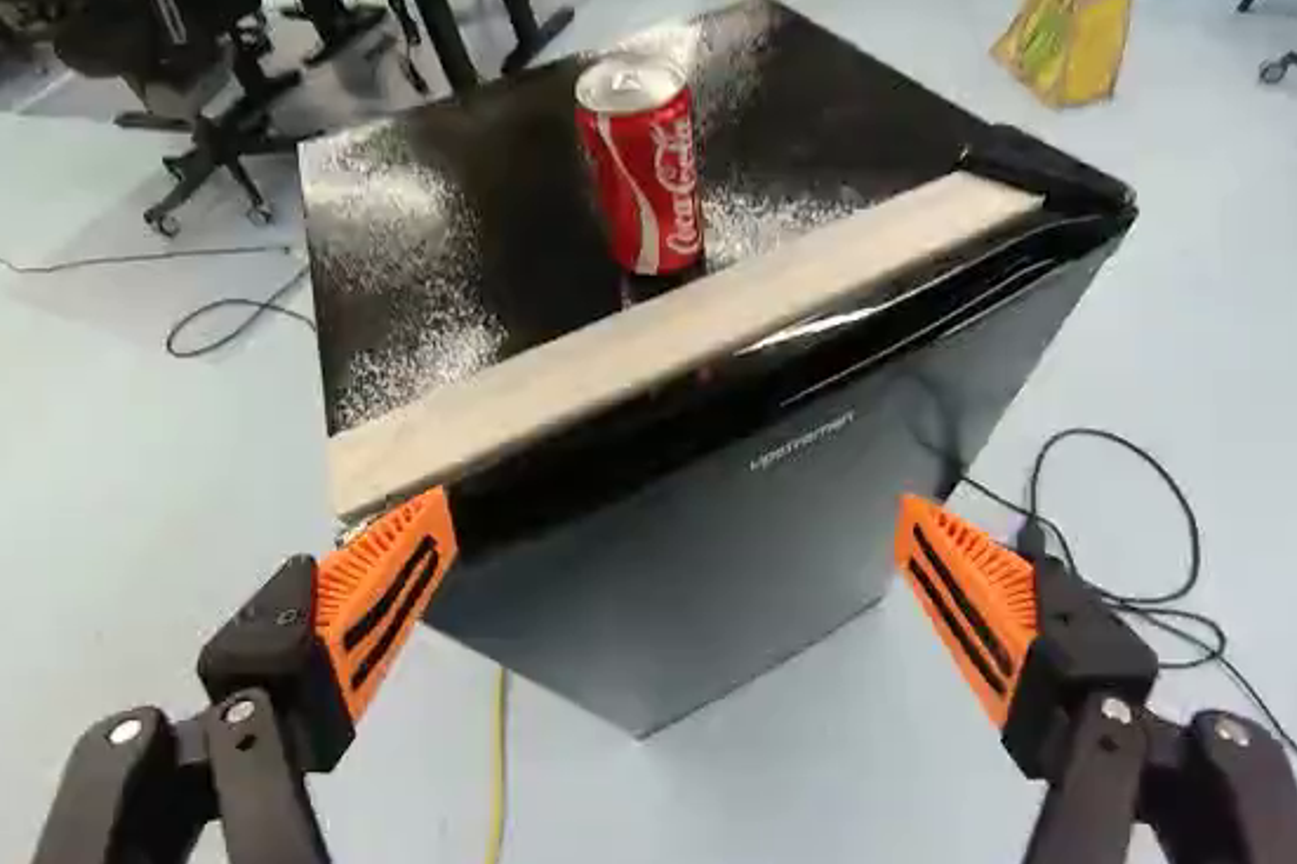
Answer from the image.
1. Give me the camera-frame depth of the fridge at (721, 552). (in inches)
16 inches
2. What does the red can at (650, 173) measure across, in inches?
2 inches
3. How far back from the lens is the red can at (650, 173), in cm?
28 centimetres
